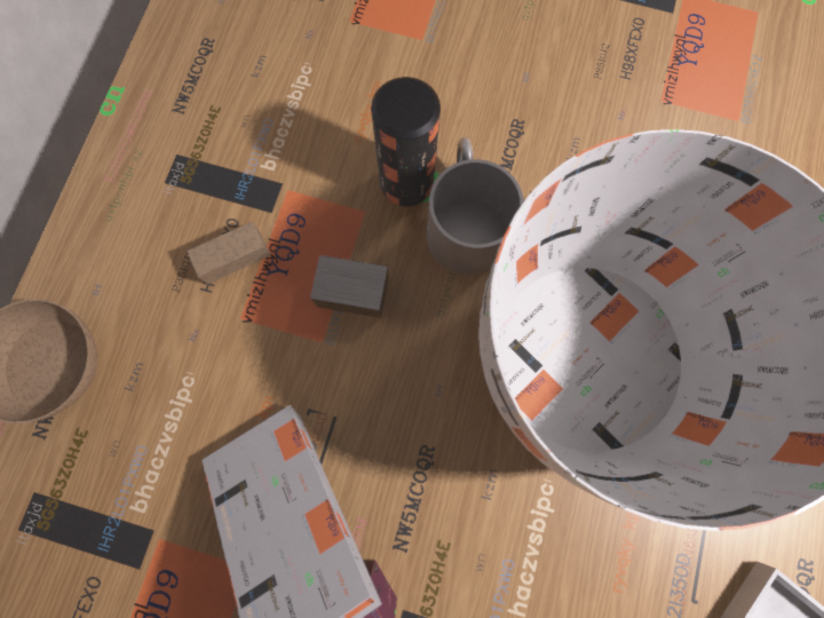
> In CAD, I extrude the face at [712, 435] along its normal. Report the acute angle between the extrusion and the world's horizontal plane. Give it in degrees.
14 deg
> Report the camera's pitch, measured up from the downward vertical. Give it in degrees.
12 deg
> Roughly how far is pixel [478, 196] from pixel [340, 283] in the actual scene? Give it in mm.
159 millimetres
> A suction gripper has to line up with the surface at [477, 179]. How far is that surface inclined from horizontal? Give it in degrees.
90 deg
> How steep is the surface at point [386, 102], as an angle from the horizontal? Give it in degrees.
0 deg
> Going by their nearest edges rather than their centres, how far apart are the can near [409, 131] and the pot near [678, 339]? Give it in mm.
98 millimetres
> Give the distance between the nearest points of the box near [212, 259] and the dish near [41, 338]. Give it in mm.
102 millimetres
